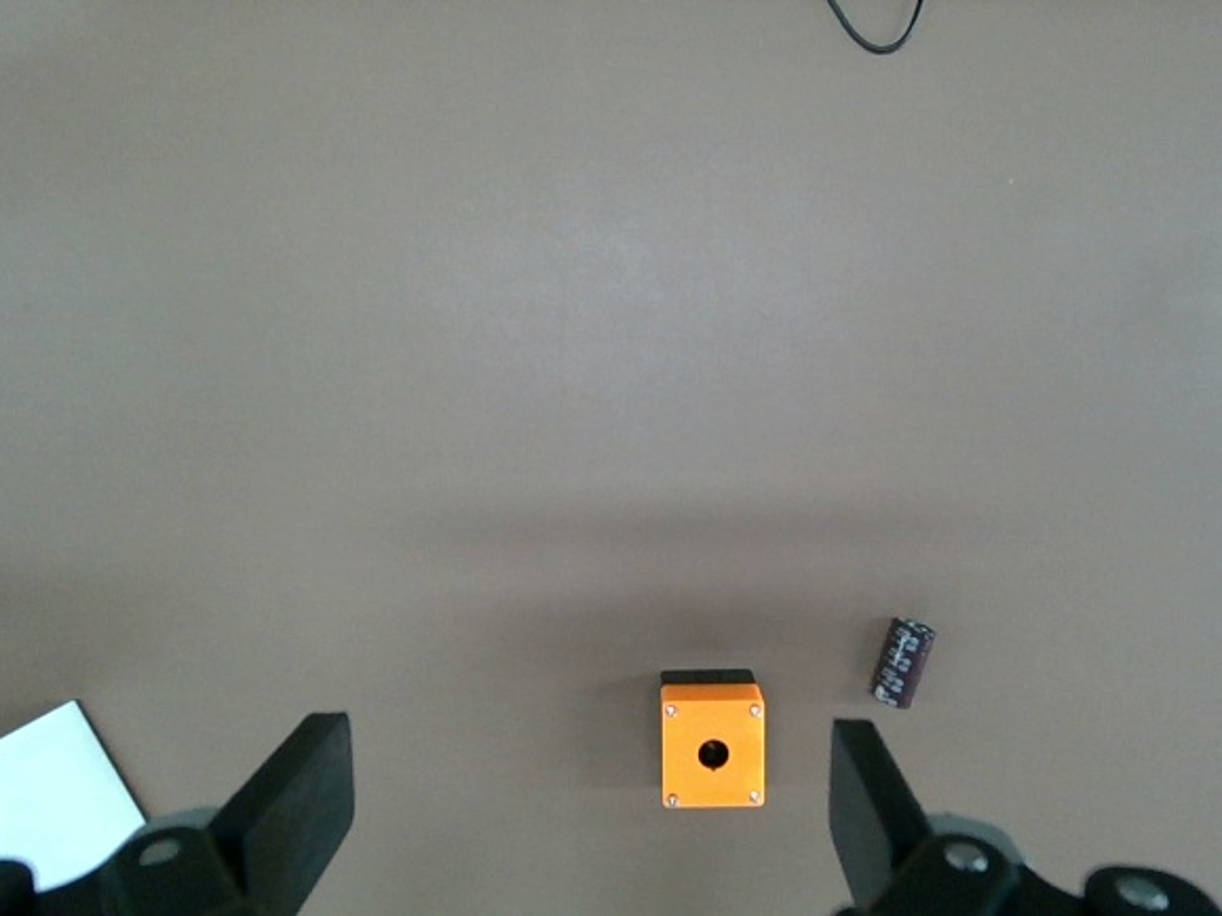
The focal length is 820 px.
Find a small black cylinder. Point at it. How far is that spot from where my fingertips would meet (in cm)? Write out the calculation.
Where the fingertips would meet: at (599, 739), depth ≈ 16.4 cm
Small black cylinder: at (906, 659), depth ≈ 60.2 cm
Forward = object depth − fingertip depth = 60.2 − 16.4 = 43.8 cm
Right of the fingertips ≈ 19.8 cm
Down from the fingertips ≈ 10.1 cm
Distance = √(forward² + right² + down²) = √(43.8² + 19.8² + 10.1²) = 49.1 cm
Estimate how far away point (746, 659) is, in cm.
62.8
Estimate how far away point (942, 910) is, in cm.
9.5
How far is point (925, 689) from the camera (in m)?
0.630
